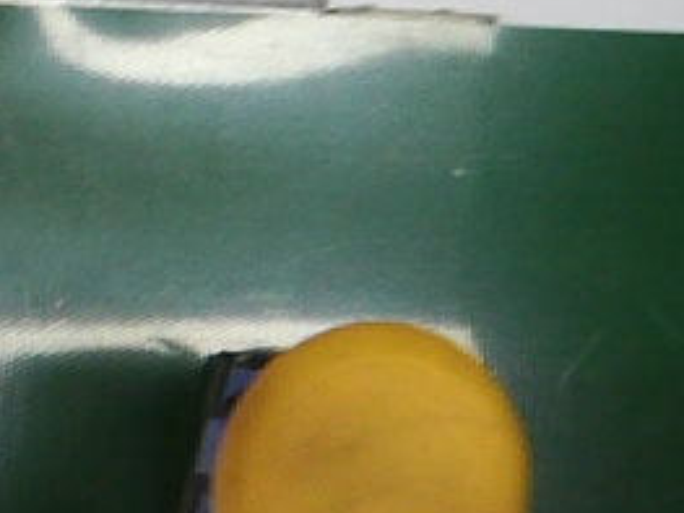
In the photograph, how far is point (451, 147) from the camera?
232 millimetres

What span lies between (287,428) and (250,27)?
0.307 feet

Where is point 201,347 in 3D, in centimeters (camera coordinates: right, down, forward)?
(-2.4, 1.6, 22.3)

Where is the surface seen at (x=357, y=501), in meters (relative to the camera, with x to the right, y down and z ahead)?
(0.002, 0.029, 0.158)

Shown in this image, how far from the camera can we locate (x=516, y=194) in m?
0.233

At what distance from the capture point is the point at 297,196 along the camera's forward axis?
0.227m

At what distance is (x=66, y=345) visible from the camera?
220 millimetres

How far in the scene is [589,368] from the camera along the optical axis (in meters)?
0.232

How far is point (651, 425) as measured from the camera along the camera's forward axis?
23.3cm

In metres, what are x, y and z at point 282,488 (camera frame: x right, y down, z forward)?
(-0.007, 0.028, 0.157)

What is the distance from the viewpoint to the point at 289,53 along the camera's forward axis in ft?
0.749

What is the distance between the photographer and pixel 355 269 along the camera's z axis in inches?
8.98

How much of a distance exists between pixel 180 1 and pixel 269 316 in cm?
5.8

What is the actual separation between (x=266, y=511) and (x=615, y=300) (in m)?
0.099

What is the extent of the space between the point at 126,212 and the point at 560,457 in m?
0.088

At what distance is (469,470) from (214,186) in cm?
8.5

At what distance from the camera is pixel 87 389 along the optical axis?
0.722ft

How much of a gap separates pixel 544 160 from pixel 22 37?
96 mm
